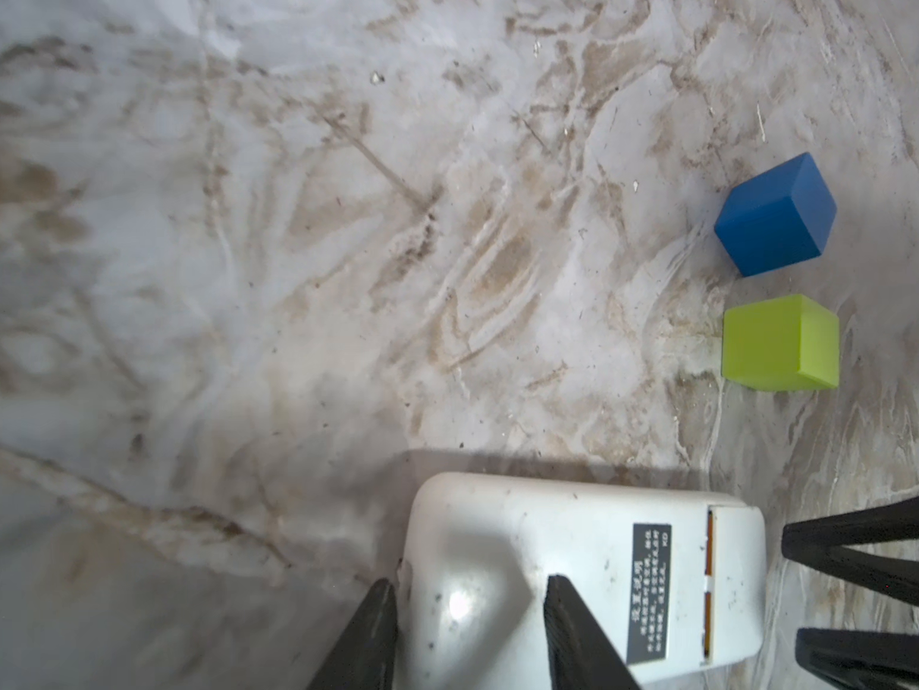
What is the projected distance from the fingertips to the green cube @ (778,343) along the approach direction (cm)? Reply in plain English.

Still 8.4 cm.

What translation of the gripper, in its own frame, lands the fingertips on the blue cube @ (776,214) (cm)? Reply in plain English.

Estimate: 12.6 cm right, 6.9 cm up and 10.9 cm forward.

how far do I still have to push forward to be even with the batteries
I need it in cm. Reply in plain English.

3.5 cm in the pointing direction.

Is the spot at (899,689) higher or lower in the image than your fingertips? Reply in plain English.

The spot at (899,689) is lower in the image.

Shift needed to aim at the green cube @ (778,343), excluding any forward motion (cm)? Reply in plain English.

About 12.3 cm right and 2.7 cm up.

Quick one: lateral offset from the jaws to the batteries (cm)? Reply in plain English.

8.3 cm right to line up with the batteries.

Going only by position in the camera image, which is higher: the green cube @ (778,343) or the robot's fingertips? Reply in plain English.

The green cube @ (778,343) is higher in the camera image.

